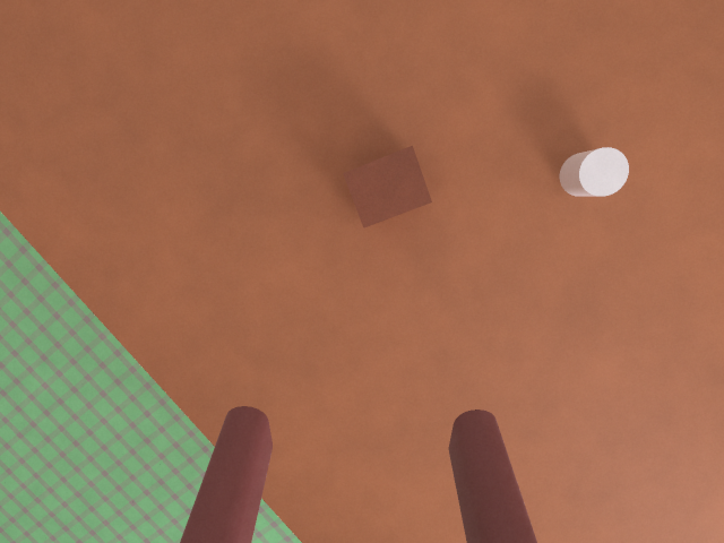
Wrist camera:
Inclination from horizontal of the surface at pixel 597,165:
0 degrees
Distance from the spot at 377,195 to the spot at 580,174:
0.12m
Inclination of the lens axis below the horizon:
78 degrees
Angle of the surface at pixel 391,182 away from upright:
90 degrees
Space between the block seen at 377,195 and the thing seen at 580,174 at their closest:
0.09m
